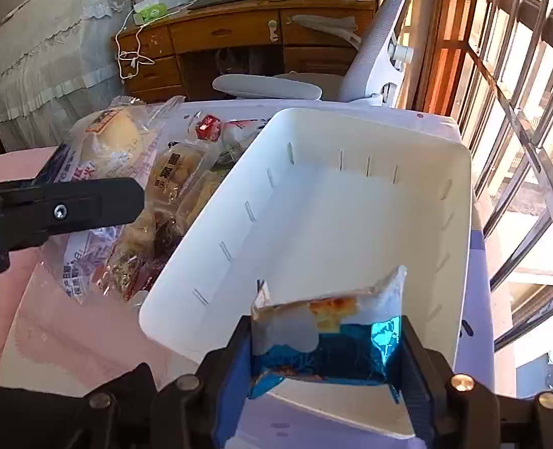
1. Give the depth of the spot at x=436, y=312 relative to the camera.
(A) 26.0 cm (B) 53.9 cm (C) 12.5 cm
A
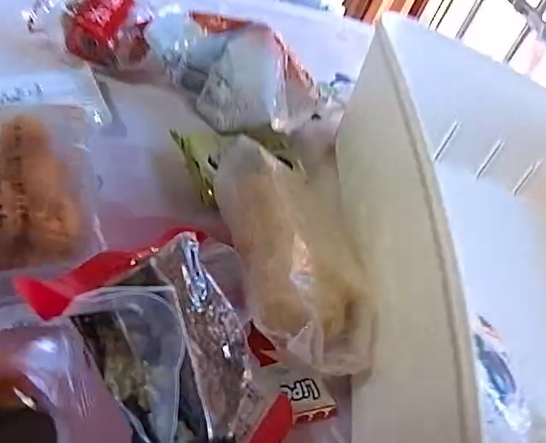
2. Give the depth of the spot at x=435, y=218 relative to the camera.
(A) 29.6 cm (B) 16.9 cm (C) 52.0 cm
B
